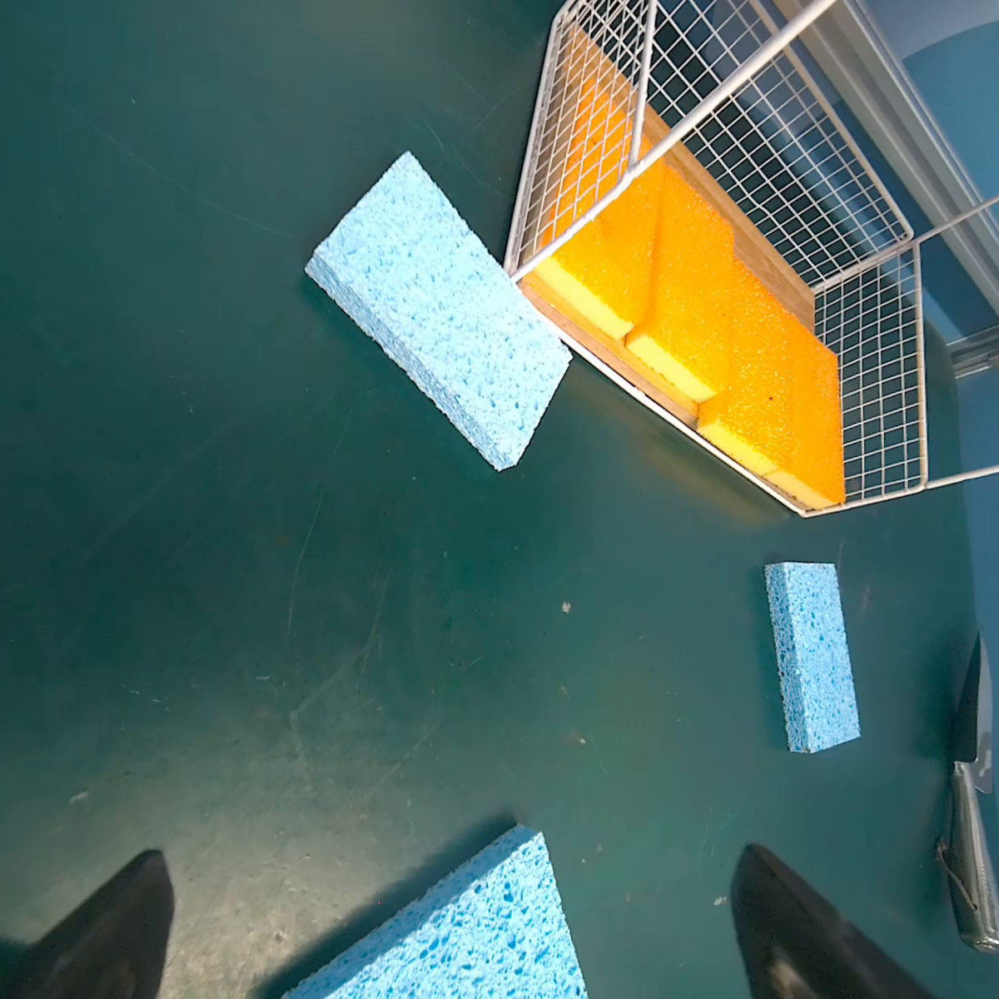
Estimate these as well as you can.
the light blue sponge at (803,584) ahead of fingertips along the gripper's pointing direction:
0.265 meters
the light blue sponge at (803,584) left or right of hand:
right
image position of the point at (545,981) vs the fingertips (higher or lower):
lower
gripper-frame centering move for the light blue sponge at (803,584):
right: 0.240 meters and down: 0.116 meters
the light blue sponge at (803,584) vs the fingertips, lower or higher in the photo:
higher
